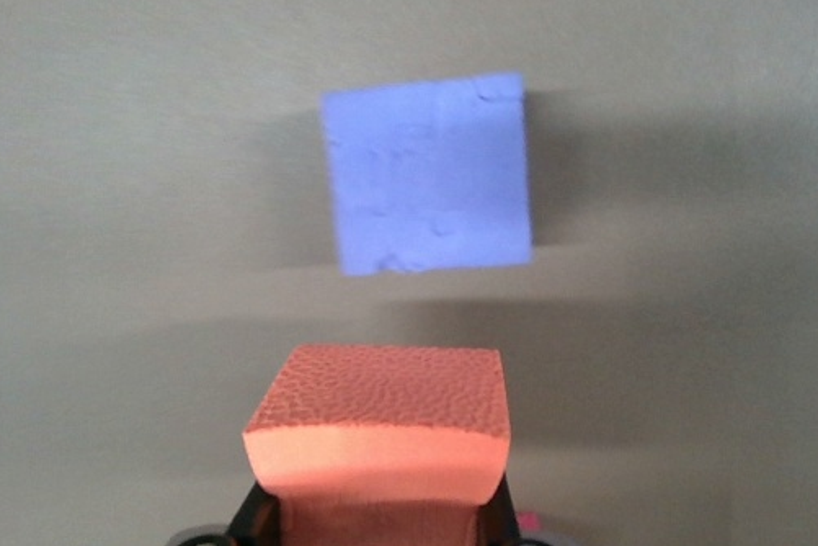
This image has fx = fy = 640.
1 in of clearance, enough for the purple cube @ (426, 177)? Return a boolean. False
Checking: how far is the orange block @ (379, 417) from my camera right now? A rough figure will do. The depth is 6 in.
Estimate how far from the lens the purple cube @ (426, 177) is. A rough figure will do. The purple cube @ (426, 177) sits about 8 in away.
